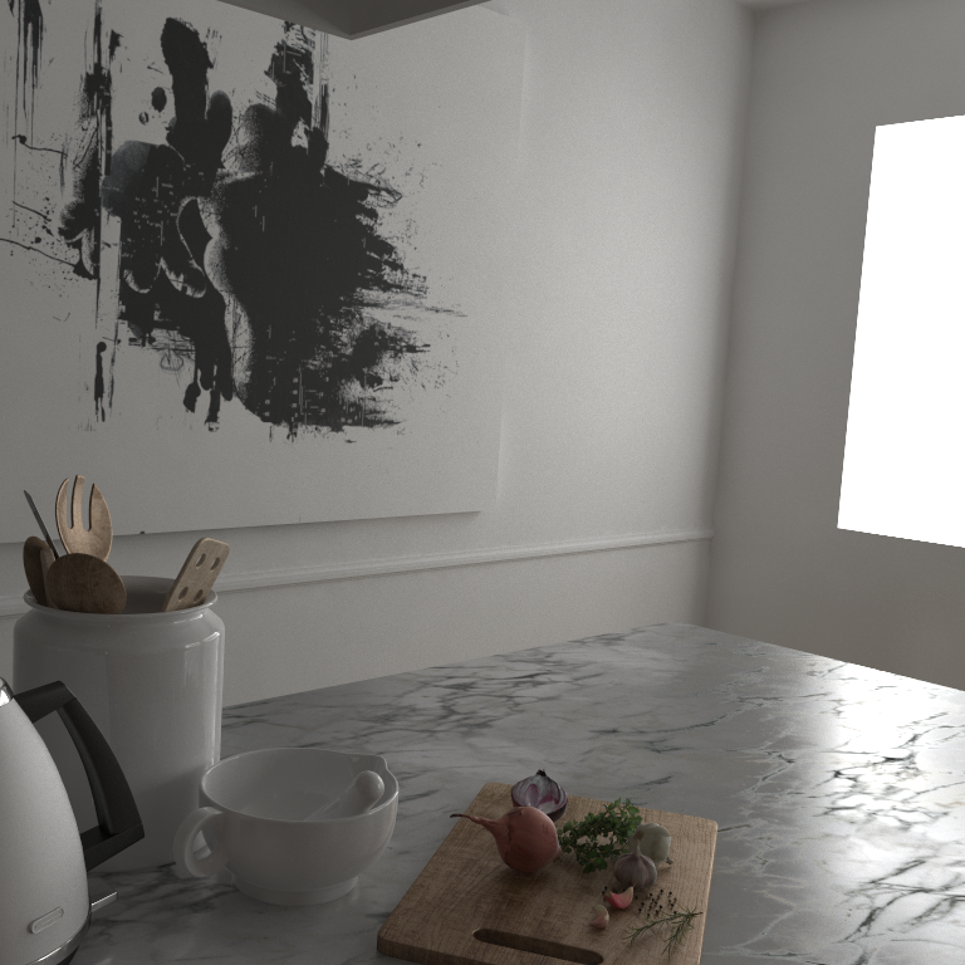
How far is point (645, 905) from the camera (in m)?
0.854
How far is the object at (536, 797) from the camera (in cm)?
99.9
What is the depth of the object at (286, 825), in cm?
88.7
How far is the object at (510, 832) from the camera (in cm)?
90.6
